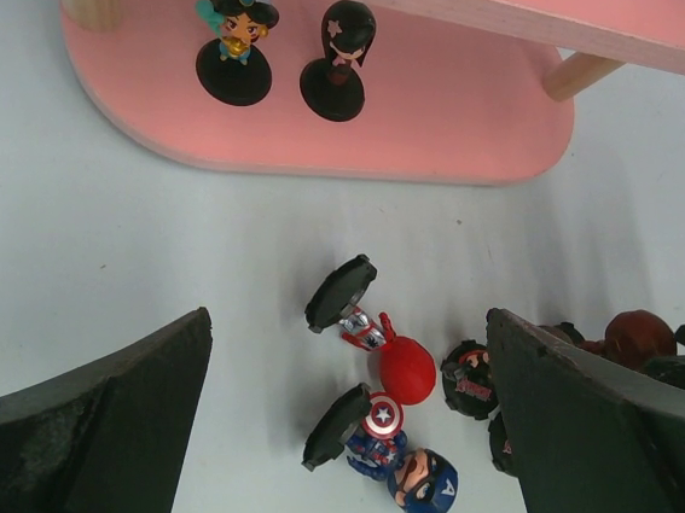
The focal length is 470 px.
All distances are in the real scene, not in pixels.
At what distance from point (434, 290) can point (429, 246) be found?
0.034m

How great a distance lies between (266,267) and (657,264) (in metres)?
0.399

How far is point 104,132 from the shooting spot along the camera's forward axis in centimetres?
29.1

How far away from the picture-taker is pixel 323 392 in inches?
12.14

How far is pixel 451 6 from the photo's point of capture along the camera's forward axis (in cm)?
16.4

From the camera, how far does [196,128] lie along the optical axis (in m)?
0.285

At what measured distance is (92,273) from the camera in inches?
10.72

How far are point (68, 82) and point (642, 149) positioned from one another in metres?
0.526

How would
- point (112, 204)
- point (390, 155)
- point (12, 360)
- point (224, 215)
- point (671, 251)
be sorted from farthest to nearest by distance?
point (671, 251)
point (390, 155)
point (224, 215)
point (112, 204)
point (12, 360)

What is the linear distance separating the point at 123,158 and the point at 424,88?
21.7 cm

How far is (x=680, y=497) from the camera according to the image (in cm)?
6.1

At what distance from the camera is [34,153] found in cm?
27.4

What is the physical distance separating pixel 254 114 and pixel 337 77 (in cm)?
6.2

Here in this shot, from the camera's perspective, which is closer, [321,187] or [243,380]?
[243,380]

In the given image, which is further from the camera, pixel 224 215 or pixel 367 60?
pixel 367 60

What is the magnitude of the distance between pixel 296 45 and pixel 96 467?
0.983 feet

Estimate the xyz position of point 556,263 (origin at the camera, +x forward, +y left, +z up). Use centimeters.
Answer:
(41.2, -18.9, -0.6)

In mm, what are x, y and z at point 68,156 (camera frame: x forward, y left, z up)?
(280, 162, 59)

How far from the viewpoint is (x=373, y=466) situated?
0.289m

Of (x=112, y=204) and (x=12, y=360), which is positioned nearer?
(x=12, y=360)

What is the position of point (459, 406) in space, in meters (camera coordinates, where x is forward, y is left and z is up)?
(0.341, -0.086, -0.110)

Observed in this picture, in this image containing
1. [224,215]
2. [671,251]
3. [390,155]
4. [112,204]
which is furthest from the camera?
[671,251]

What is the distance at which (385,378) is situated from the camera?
30.5 cm
